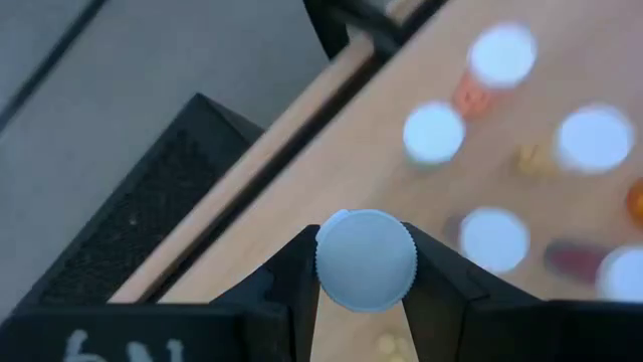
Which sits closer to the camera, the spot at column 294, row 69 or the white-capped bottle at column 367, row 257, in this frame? The white-capped bottle at column 367, row 257, I think.
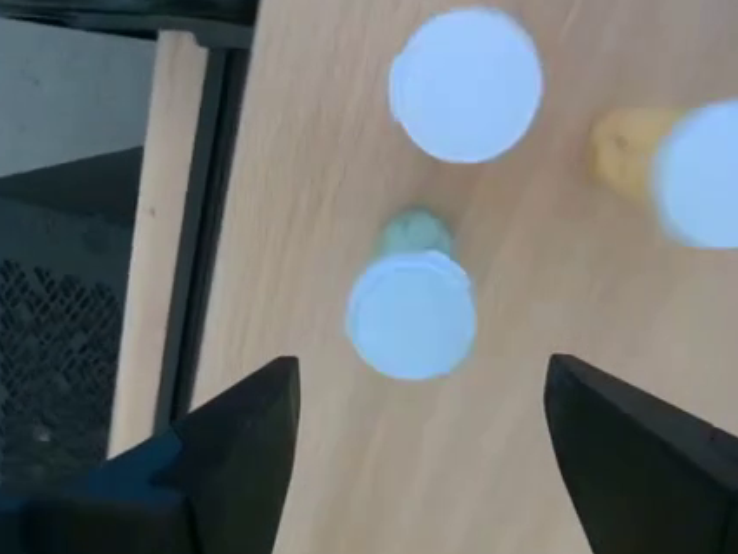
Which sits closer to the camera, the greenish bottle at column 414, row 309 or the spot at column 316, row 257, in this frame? The greenish bottle at column 414, row 309, I think.
